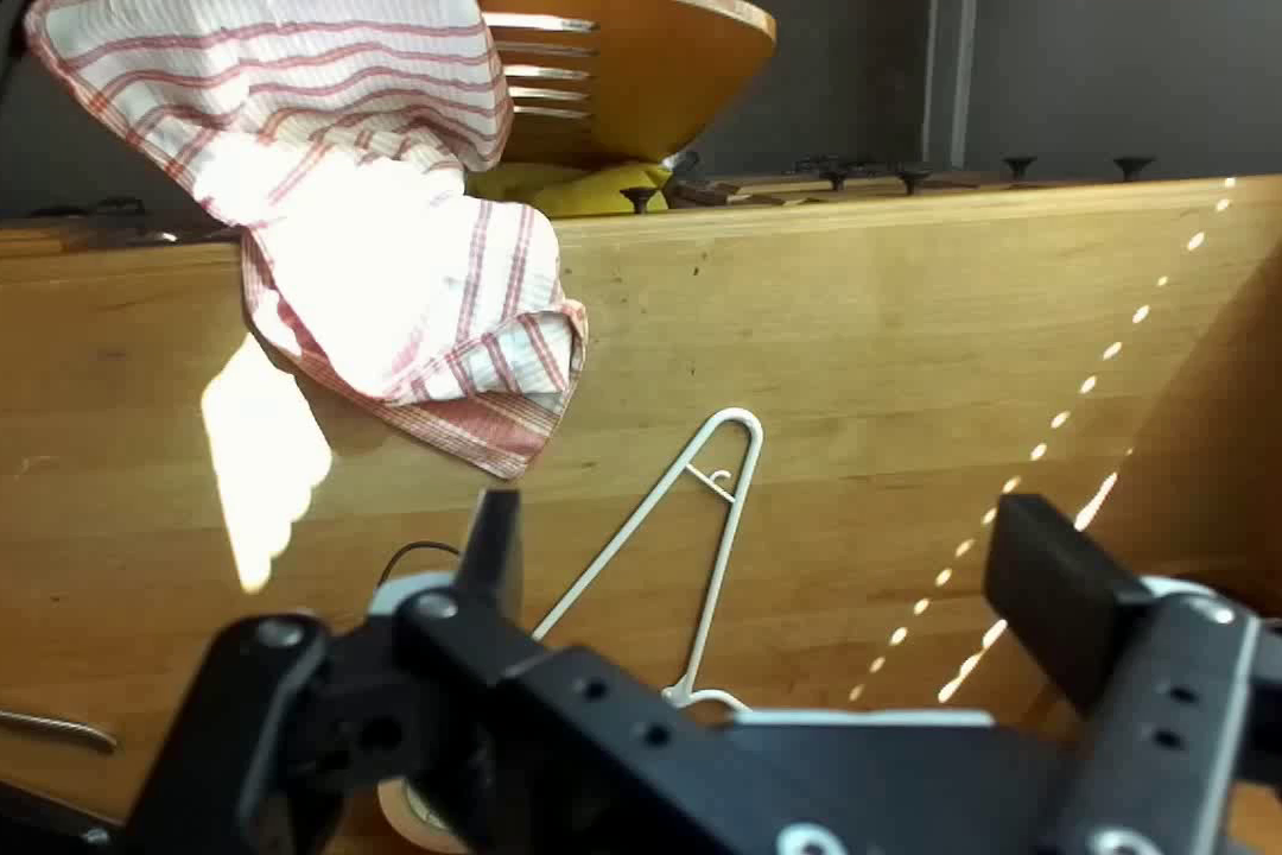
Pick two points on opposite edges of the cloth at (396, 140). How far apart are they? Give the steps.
Actual size ≈ 20.3 cm
Edges: (243, 266), (497, 59)
Size in the image = √((497 - 243)² + (266 - 59)²) = 328 px
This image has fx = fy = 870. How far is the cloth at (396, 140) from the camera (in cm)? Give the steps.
Distance = focal length × actual size / size in the image = 870 × 20.3 / 328 = 53.8 cm
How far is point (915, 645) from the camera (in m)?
0.681
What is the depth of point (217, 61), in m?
0.489
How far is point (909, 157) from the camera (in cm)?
133.9
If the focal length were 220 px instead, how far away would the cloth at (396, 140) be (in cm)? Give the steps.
Distance = focal length × actual size / size in the image = 220 × 20.3 / 328 = 13.6 cm
